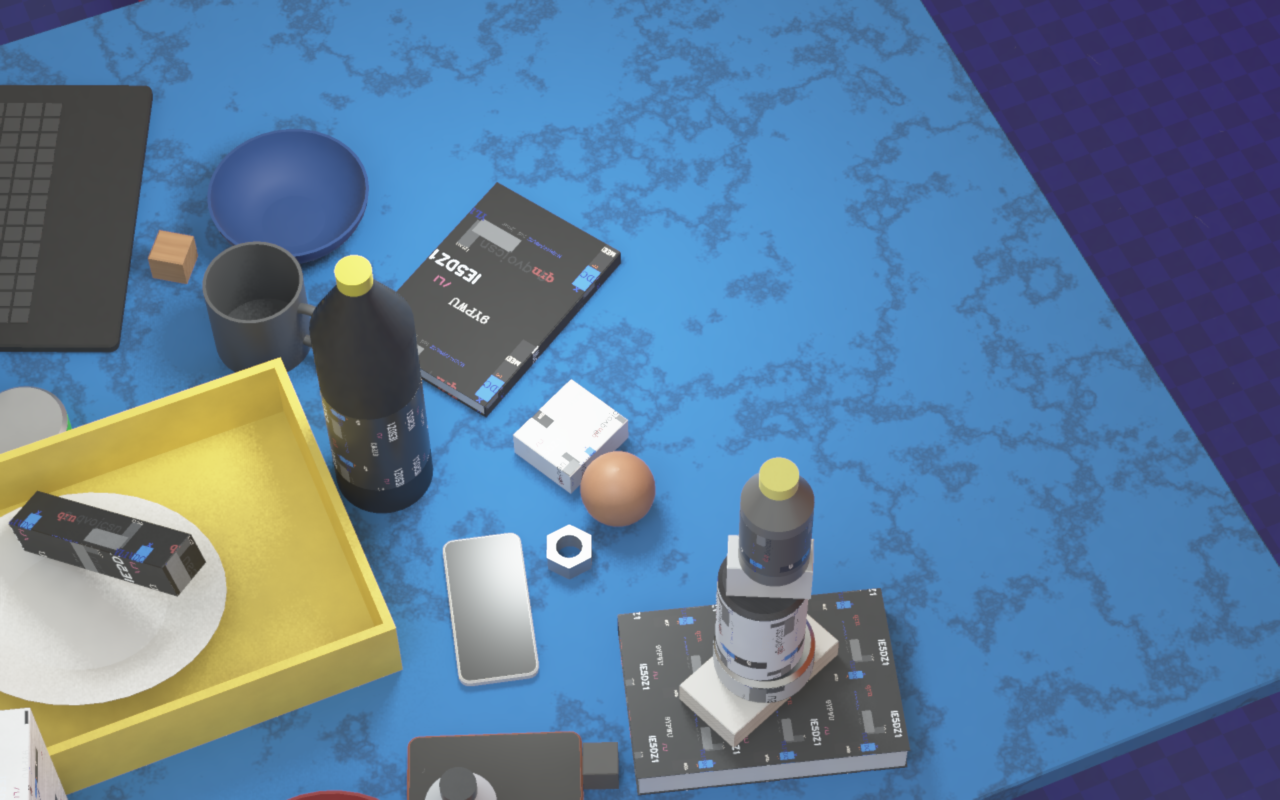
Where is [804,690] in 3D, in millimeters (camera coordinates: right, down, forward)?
(140, 246, 2394)

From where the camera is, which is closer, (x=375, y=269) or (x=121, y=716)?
(x=121, y=716)

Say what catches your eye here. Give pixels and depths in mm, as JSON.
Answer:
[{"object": "nut", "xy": [565, 540], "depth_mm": 2501}, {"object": "box", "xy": [570, 435], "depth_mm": 2539}]

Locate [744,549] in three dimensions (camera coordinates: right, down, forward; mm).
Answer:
(81, 116, 2182)

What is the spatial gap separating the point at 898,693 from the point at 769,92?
690mm

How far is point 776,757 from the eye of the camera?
2.359 meters

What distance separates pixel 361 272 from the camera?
229.4 centimetres

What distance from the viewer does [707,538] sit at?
98.98 inches

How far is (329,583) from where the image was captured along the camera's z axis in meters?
2.488

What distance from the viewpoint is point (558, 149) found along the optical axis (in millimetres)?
2757

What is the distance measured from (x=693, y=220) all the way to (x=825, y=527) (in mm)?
361

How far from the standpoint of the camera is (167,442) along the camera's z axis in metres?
2.553

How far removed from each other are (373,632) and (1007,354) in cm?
66.0

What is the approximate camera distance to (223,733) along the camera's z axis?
240.6 centimetres

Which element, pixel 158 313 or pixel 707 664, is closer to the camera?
pixel 707 664

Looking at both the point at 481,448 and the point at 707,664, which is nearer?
the point at 707,664

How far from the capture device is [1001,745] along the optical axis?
7.874ft

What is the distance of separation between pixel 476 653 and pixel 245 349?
367 millimetres
